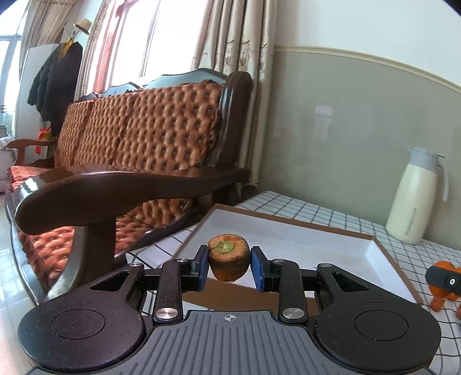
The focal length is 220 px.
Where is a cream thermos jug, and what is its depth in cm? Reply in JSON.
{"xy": [413, 201], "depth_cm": 43.0}
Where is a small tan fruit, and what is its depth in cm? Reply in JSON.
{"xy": [229, 258], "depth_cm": 12.8}
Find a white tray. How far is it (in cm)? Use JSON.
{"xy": [306, 244], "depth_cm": 39.0}
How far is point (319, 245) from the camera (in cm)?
38.5
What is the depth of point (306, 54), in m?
0.620
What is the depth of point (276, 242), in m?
0.390
